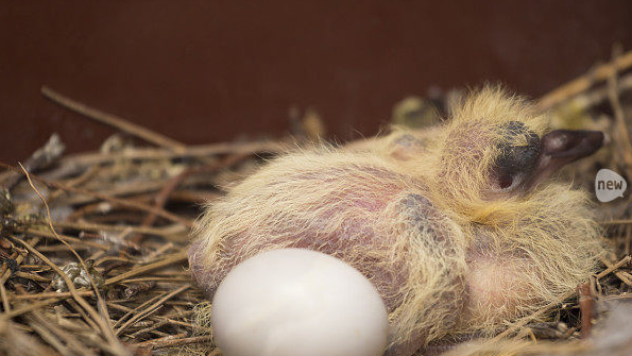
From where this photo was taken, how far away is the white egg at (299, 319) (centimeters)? roughly 21.9 cm
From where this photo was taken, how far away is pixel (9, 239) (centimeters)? roughly 26.3 cm
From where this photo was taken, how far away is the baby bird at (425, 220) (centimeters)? roughly 24.7 cm
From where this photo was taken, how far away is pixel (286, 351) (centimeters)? roughly 21.8 cm
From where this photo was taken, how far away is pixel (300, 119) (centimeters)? roughly 33.6 cm
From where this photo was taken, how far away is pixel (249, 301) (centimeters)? roughly 22.1 cm
